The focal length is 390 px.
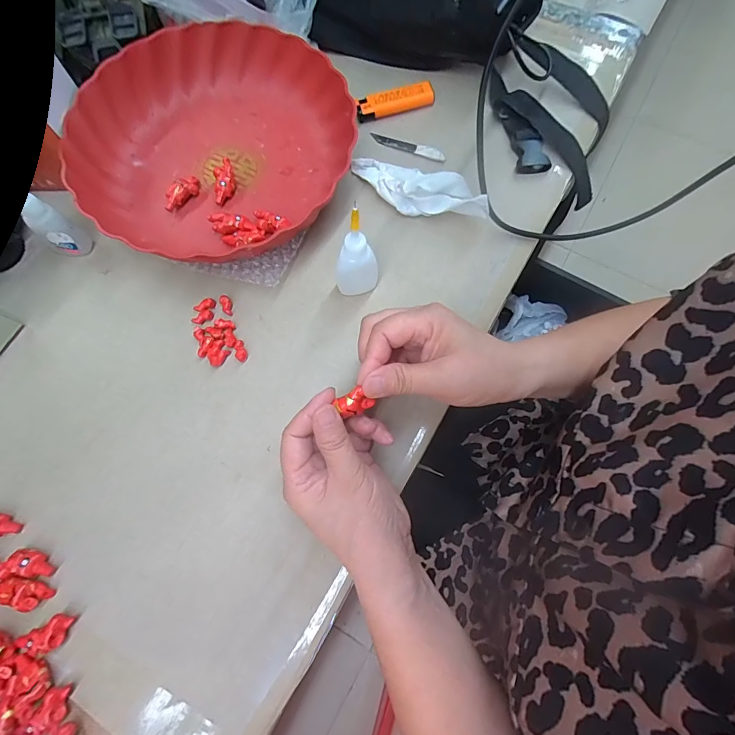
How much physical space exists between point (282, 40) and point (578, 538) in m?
0.47

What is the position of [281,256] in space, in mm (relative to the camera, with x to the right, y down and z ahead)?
(-75, -97, 344)

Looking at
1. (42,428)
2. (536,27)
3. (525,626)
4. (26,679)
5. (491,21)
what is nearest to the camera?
(525,626)

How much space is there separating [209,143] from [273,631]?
43.4 cm

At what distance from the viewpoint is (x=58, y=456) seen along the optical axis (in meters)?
0.31

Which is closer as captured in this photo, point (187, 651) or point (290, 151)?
point (187, 651)

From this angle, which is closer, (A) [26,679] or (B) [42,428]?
(A) [26,679]

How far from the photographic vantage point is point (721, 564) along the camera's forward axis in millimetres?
154

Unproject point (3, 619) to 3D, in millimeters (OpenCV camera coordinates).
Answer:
(-253, 175, 274)

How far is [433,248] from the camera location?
36.0cm

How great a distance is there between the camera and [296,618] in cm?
27.4

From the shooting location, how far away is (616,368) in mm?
239

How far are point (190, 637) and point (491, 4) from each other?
57.3 cm

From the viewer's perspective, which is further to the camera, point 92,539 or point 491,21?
point 491,21

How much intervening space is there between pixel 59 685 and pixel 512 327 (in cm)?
104.9

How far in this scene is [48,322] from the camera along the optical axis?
1.149ft

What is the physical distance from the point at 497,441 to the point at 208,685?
0.32 m

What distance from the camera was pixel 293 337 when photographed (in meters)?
0.33

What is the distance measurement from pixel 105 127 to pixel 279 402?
0.31 meters

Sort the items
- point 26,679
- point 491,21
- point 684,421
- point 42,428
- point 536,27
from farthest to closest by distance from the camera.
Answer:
point 536,27
point 491,21
point 42,428
point 26,679
point 684,421

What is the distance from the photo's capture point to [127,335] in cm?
34.3

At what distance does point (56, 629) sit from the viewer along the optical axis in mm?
263

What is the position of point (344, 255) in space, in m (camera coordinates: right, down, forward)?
(-0.017, -0.084, 0.298)
